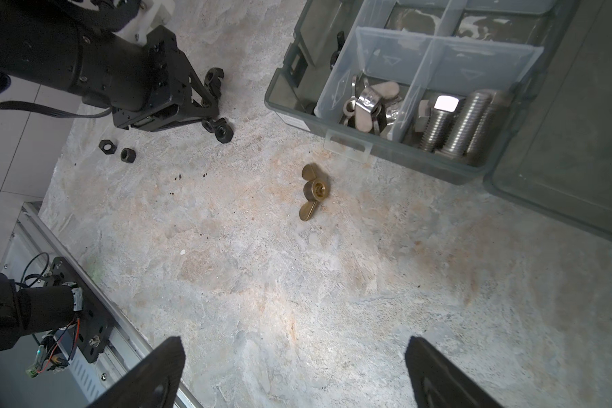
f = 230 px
To tow the brass wing nut at column 317, row 189 farther from the lid at column 561, row 170, which way should the robot drag it, left or right? -> left
Suppose the image is cut in two down the middle and only the left piece is saved. Is the lid at column 561, row 170 in the saved piece? -> no
Would turning the camera to the left make the translucent smoky-grey plastic organizer box at column 457, row 47 drift toward the edge of the frame? -> yes
